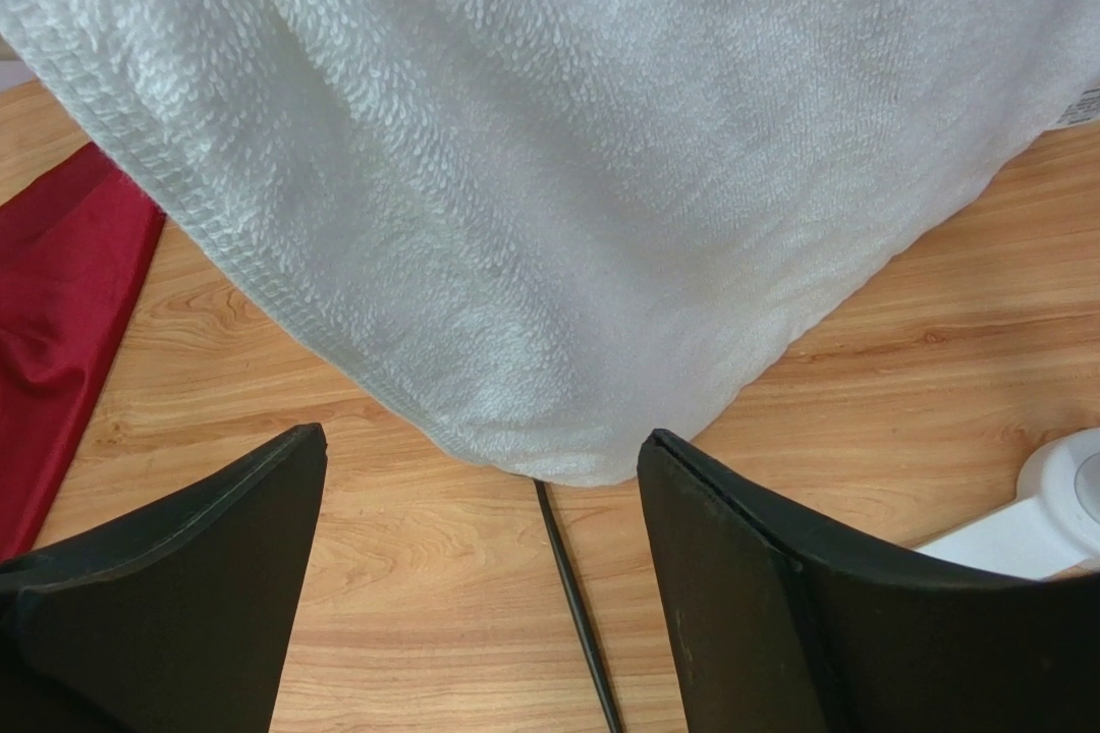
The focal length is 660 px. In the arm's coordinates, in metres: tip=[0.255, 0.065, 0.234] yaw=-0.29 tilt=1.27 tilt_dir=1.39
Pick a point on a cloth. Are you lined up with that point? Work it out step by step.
Cloth: pixel (545, 200)
Where the gripper would land, going straight down: (627, 542)
Error right in the image ≈ 0.022 m (measured in the arm's xy plane; from this camera angle, the point appears left of the landing spot)
Error up in the image ≈ 0.050 m
Image right, in the arm's axes = (cos(yaw), sin(yaw)) = (cos(-0.29), sin(-0.29)) = (0.958, -0.286)
Image up, in the arm's axes = (-sin(yaw), cos(yaw)) = (0.286, 0.958)
Move = error right × image right + error up × image up = 0.022 × (0.958, -0.286) + 0.050 × (0.286, 0.958) = (0.035, 0.042) m
Goal = tip + move = (0.255, 0.065) + (0.035, 0.042) = (0.290, 0.107) m
Length of the move = √(0.035² + 0.042²) = 0.055 m
Lined up (within 0.02 m)? 0.055 ≥ 0.02, so no
